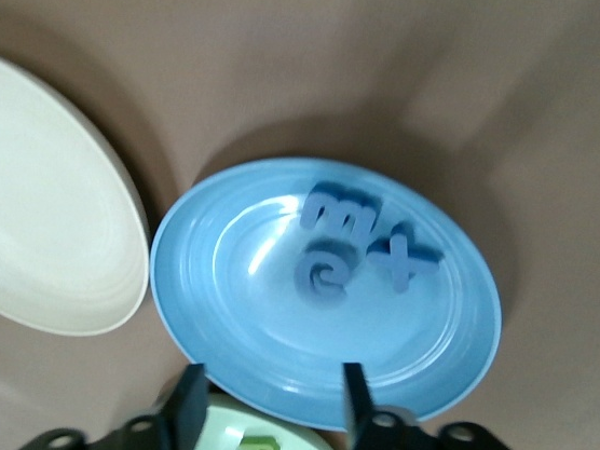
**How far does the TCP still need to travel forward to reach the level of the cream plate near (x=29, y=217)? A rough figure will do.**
13 cm

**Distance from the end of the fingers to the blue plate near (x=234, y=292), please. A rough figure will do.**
11 cm

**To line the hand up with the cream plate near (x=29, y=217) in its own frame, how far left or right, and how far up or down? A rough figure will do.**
Left 17 cm, up 5 cm

